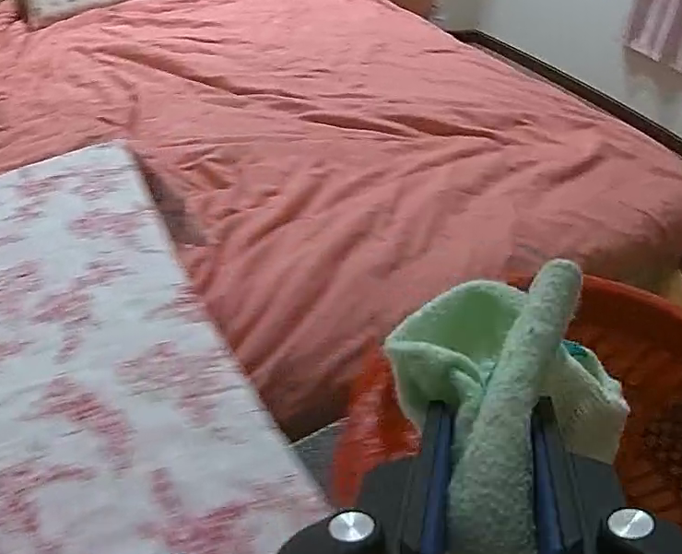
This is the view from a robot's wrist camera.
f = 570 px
> What's the depth to the orange basket seen at (669, 353), in m?
0.339 metres.
> How much farther from the camera is the point at (418, 177) than the pale green cloth seen at (509, 410), in m?
0.806 metres.
> Find the depth of the pink floral cloth seen at (33, 326). I need it in m.
0.298 metres.
> Depth-wise, which is further back, the point at (395, 80) or the point at (570, 48)?
The point at (570, 48).
> Which sits closer to the camera, the point at (45, 133) or the point at (340, 29), in this frame?
The point at (45, 133).
> What's the range from the camera to the point at (421, 60), in m?
1.365 metres.
> Estimate how far the pale green cloth seen at (509, 410) lies from the pink floral cloth seen at (33, 326) in the physical scene. I need it in m.
0.293 metres.
> If I'm looking through this camera, how far away is the point at (111, 236), in m?
0.364 metres.
